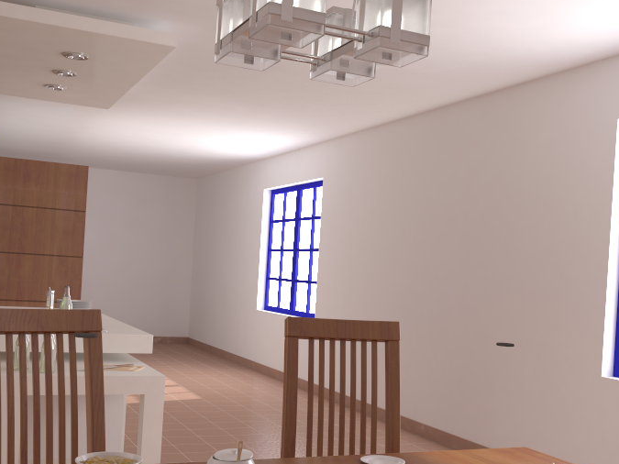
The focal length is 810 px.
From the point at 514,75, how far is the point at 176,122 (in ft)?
11.7

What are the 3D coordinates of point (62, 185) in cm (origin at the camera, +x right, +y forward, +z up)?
(-213, 716, 39)

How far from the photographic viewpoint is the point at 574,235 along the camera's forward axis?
4.71m

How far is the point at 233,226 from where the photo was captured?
10696mm

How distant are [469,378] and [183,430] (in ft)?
6.80

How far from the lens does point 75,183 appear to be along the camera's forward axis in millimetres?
7200

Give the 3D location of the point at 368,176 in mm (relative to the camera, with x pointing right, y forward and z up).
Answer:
(522, 7231, 489)

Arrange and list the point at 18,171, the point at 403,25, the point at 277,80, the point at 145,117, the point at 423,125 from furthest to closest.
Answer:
the point at 145,117
the point at 18,171
the point at 423,125
the point at 277,80
the point at 403,25

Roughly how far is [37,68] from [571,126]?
10.9 ft

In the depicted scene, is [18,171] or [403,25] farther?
[18,171]

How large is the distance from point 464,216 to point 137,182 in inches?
289

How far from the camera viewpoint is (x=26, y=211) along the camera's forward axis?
704cm

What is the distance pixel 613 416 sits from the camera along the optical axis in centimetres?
430

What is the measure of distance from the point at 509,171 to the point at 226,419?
2.89 meters

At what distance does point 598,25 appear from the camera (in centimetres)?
404

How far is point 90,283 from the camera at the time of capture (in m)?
11.8

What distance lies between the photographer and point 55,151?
1035cm

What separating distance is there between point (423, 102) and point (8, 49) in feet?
9.36

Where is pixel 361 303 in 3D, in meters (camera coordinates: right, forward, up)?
(0.46, 7.15, -0.64)

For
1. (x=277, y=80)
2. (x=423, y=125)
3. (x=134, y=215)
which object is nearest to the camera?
(x=277, y=80)

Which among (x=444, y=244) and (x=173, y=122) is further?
(x=173, y=122)

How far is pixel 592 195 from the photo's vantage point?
15.1 ft
